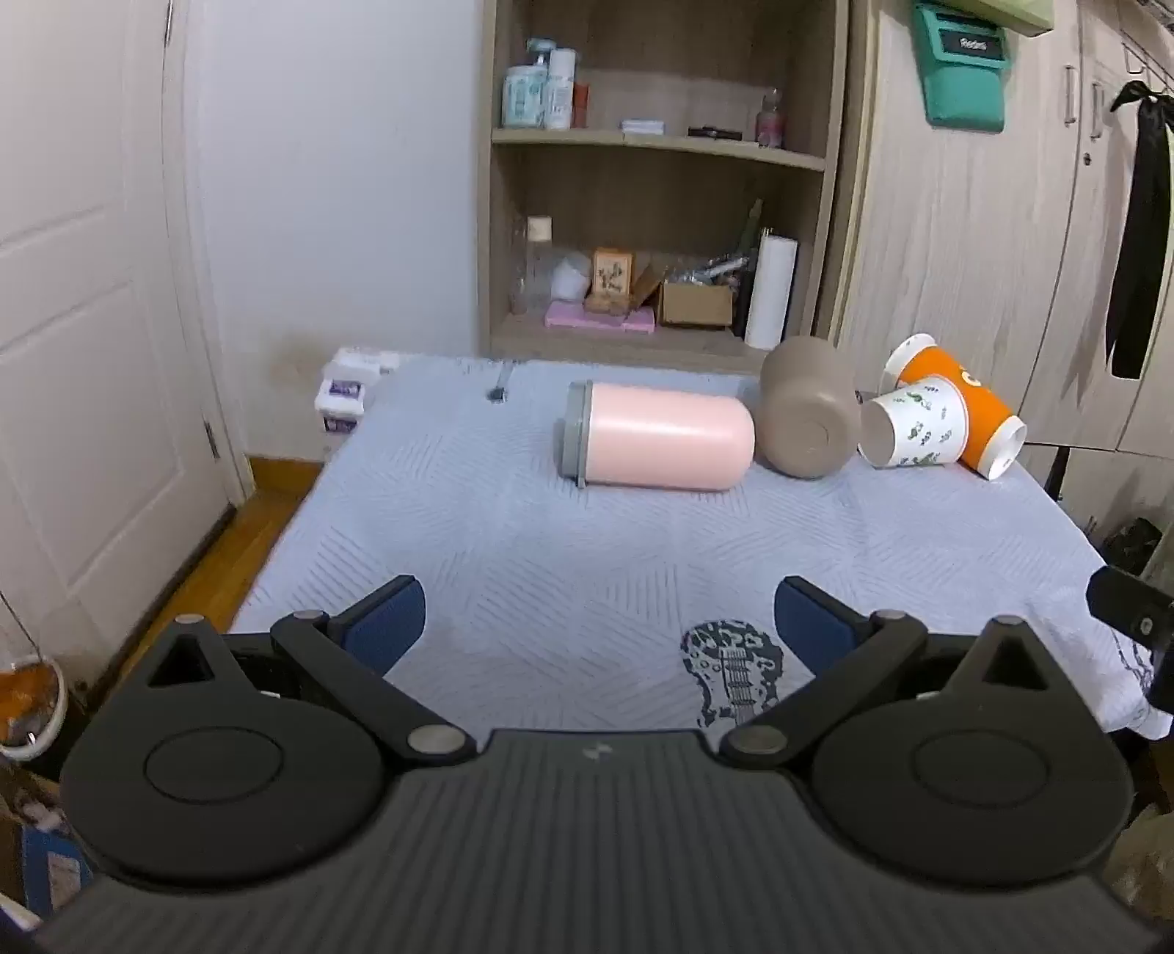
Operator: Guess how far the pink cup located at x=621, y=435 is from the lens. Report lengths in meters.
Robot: 0.321
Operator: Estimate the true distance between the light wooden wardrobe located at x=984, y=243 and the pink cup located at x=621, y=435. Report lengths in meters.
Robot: 0.674
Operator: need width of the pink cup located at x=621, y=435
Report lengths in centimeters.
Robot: 6.0
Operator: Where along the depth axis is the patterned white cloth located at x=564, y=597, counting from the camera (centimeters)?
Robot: 26.4
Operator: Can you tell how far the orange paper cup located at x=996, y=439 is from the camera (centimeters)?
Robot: 36.3
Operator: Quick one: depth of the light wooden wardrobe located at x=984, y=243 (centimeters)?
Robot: 59.4
